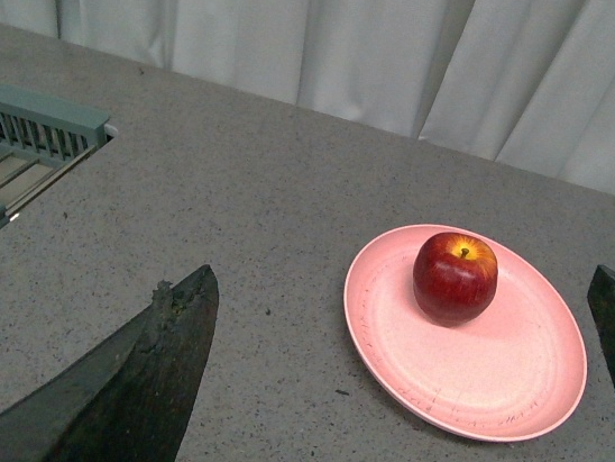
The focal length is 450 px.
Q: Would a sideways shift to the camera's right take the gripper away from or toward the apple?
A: Toward.
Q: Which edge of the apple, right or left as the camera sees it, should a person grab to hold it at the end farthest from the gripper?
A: Right.
